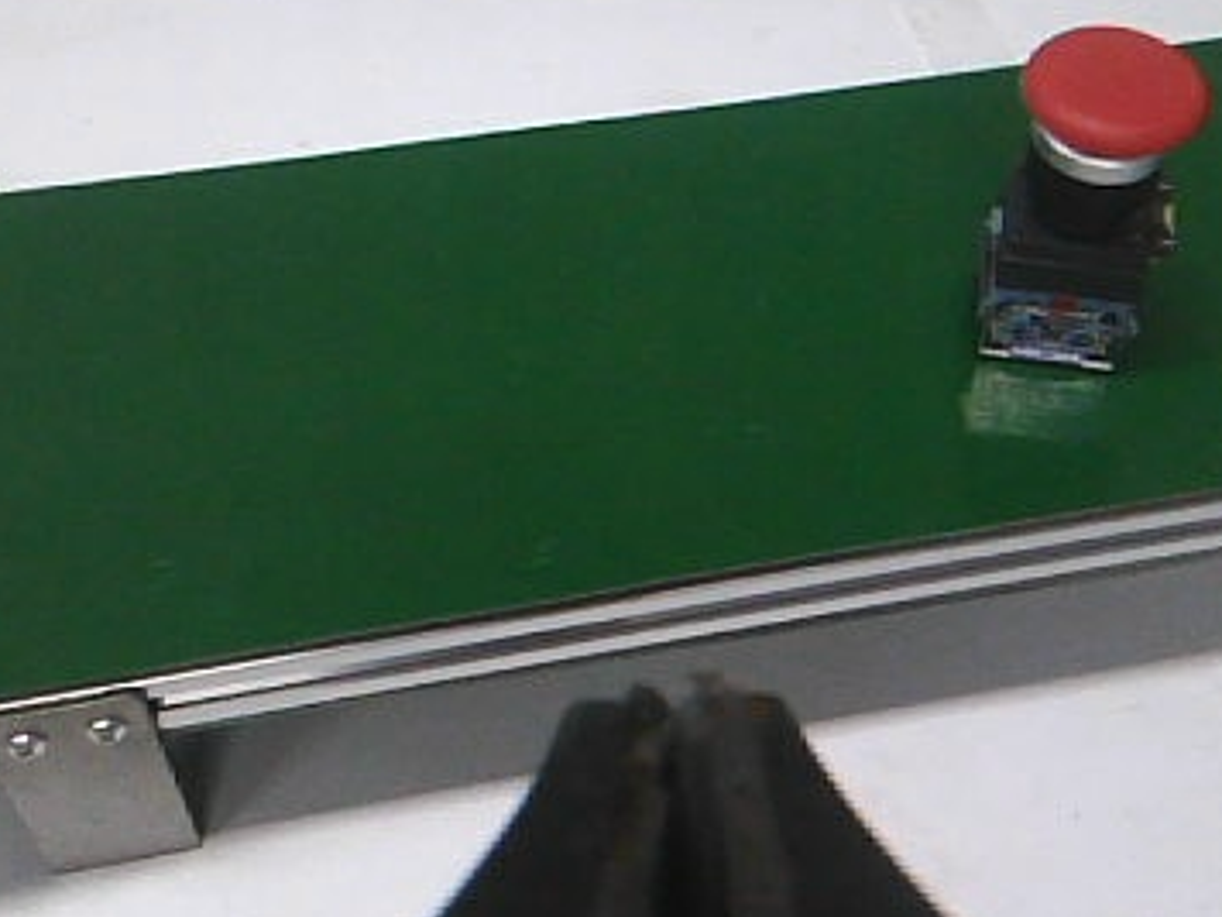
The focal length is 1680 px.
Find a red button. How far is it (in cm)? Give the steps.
Position in the image: (1117, 94)
Edges: (1024, 94), (1209, 94)
Apparent span = 1209 - 1024 = 185 px
Physical span ~ 3.7 cm
Depth = focal length * physical span / apparent span = 1680 * 3.7 / 185 = 33.6 cm
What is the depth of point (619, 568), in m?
0.357
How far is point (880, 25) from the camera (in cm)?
58.7
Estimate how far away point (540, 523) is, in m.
0.364
